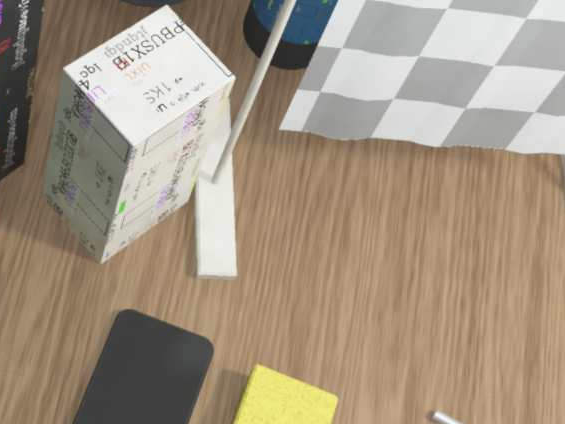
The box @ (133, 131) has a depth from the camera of 78.8 cm.
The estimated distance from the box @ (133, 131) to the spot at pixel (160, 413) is 22.4 cm.
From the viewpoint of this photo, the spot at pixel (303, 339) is 95.8 cm away.
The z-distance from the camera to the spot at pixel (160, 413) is 89.6 cm.
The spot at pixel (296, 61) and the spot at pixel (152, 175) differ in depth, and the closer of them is the spot at pixel (152, 175).
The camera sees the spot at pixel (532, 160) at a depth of 108.6 cm.
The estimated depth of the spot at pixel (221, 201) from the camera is 98.0 cm.
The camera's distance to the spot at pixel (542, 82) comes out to 85.9 cm.
